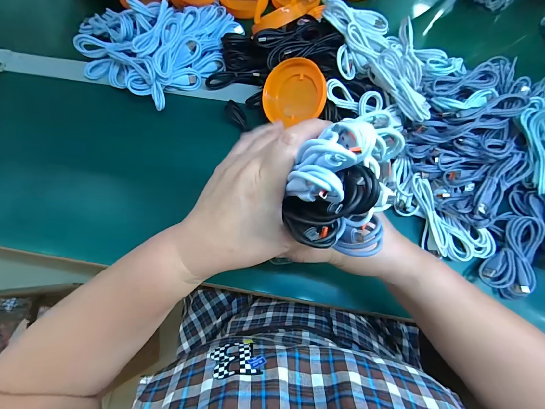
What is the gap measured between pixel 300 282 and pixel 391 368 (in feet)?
0.64

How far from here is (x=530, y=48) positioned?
0.54 m

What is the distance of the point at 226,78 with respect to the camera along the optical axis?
447 mm

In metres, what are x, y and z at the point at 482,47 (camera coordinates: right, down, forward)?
(0.510, -0.381, 0.633)

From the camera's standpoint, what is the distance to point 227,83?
45.4 centimetres

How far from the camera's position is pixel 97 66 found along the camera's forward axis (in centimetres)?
46.6

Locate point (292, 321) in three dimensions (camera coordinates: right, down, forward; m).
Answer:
(0.029, 0.167, 0.374)

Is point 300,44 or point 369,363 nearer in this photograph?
point 369,363

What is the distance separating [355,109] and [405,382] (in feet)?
1.13

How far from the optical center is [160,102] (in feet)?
1.33

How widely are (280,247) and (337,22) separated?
35.9 centimetres

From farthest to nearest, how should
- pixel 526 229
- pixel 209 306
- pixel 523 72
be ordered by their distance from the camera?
pixel 523 72
pixel 209 306
pixel 526 229

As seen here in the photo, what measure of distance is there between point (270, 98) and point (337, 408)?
37.9 cm

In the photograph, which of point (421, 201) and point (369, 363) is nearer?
point (369, 363)

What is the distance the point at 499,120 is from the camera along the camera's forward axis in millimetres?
387

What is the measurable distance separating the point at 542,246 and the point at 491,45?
1.711 ft

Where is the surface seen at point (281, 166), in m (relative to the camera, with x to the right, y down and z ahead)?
(0.006, -0.026, 0.178)

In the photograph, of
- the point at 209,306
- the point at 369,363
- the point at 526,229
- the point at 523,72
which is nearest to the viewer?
the point at 369,363

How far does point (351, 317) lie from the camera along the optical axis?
40.6 centimetres

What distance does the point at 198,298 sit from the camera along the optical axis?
19.85 inches

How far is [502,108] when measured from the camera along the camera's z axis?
0.40 metres

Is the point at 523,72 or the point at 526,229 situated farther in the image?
the point at 523,72

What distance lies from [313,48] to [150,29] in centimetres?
26.1
